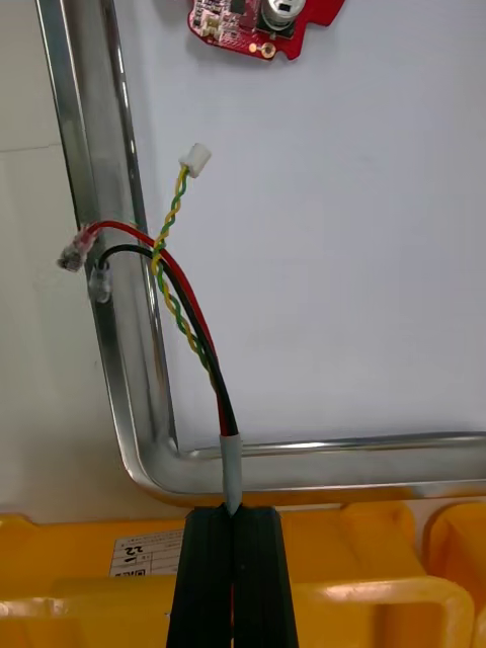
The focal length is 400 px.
(1) Is pixel <54, 563> in excess of 50 centimetres from the lens? Write 1 for yes and 0 for no.
Solution: 0
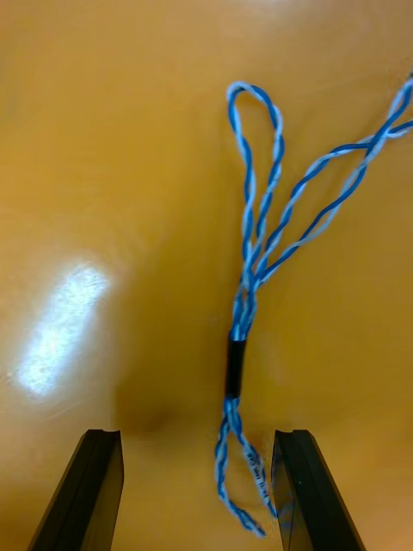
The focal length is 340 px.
(2) Is pixel <401, 315> in excess of 20 centimetres from the lens? Write 1 for yes and 0 for no.
Solution: 0
